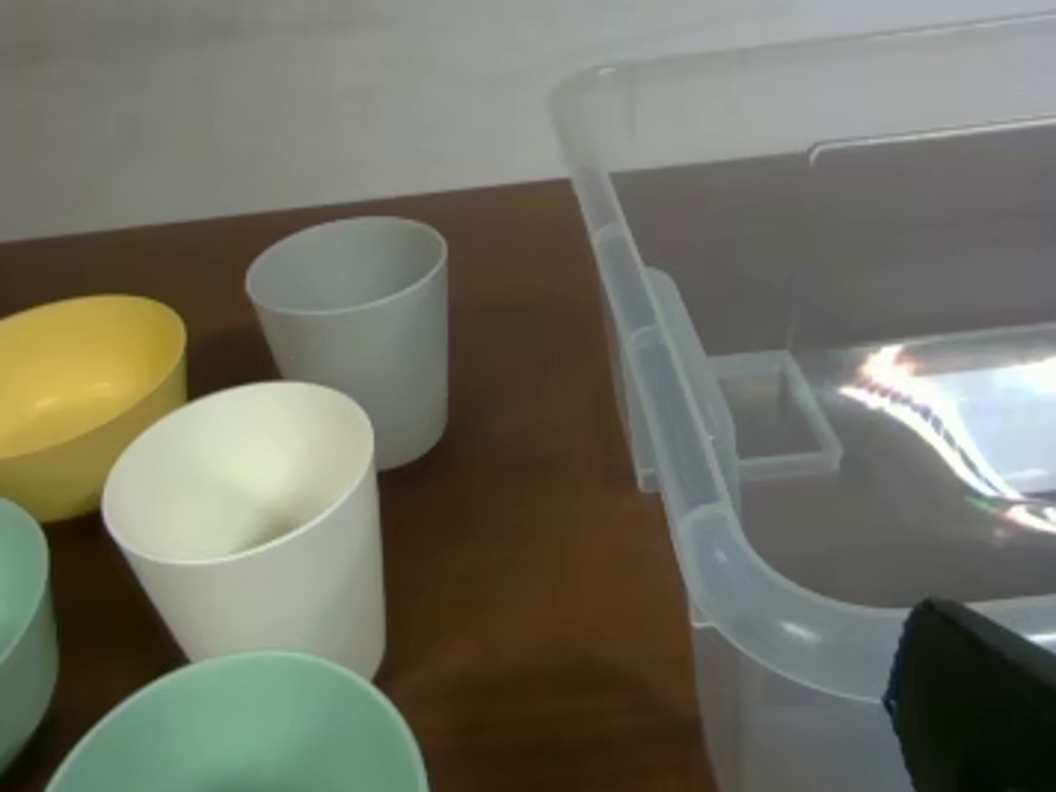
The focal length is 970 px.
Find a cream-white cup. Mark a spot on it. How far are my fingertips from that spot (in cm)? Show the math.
Where the fingertips would meet: at (436, 657), depth ≈ 9.5 cm
Cream-white cup: at (241, 487), depth ≈ 30.9 cm
Ahead = object depth - fingertip depth = 30.9 - 9.5 = 21.4 cm
Right of the fingertips ≈ -6.5 cm
Down from the fingertips ≈ 2.1 cm
Distance = sqrt(ahead^2 + right^2 + down^2) = sqrt(21.4^2 + (-6.5)^2 + 2.1^2) = 22.5 cm
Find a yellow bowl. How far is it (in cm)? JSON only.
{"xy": [22, 407], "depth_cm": 44.4}
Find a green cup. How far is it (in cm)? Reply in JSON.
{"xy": [253, 757], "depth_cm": 21.5}
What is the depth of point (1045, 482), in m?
0.331
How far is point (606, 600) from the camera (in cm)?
31.6
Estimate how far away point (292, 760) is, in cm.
21.5
